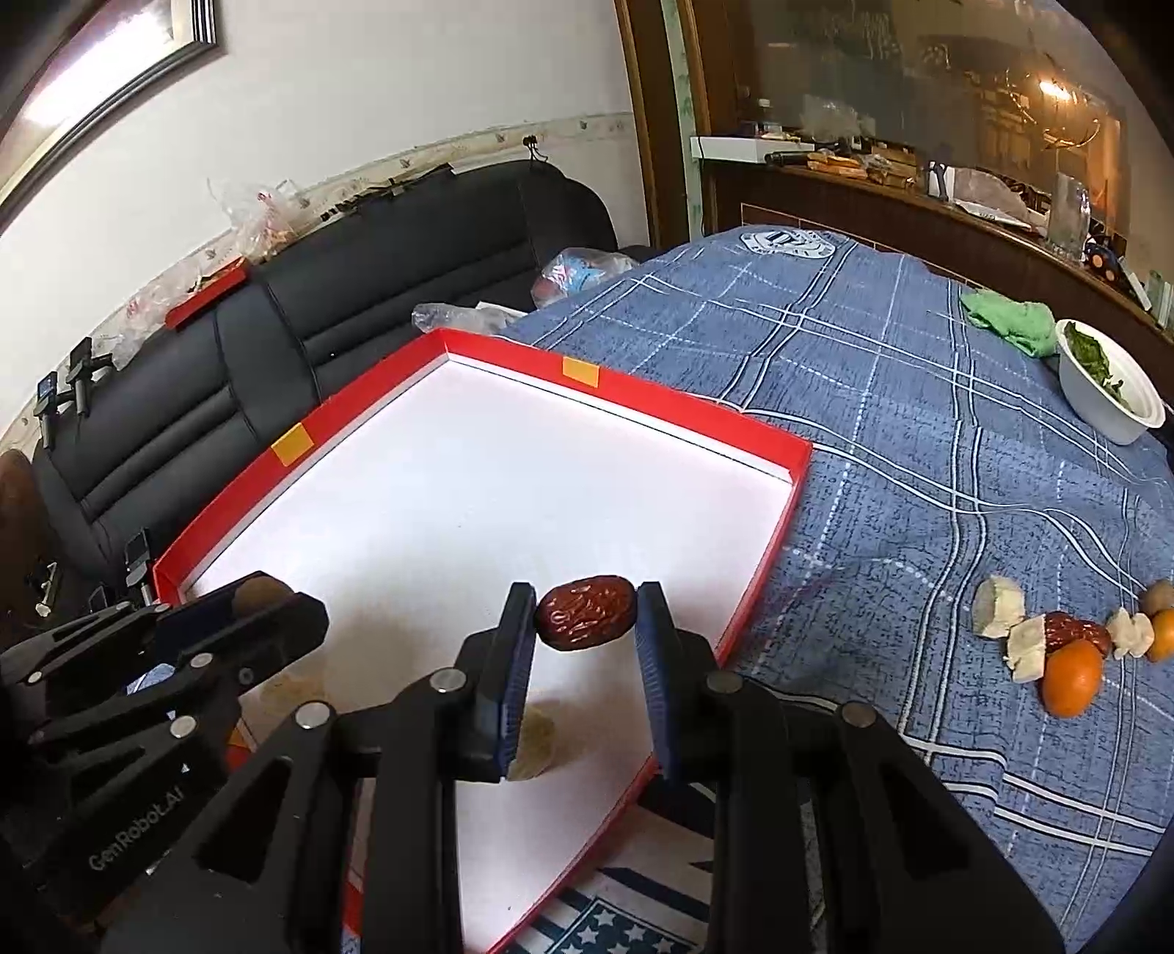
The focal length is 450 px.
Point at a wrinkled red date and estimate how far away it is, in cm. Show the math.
Pixel: (585, 622)
Opposite edges: (578, 579), (594, 646)
Apparent size = √((594 − 578)² + (646 − 579)²) = 69 px
True size ≈ 1.7 cm
Distance = focal length × true size / apparent size = 450 × 1.7 / 69 = 11.1 cm
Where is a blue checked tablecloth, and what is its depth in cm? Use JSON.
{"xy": [881, 368], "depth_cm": 25.2}
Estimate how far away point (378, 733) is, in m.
0.064
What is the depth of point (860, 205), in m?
0.560
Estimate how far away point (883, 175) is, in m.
0.513
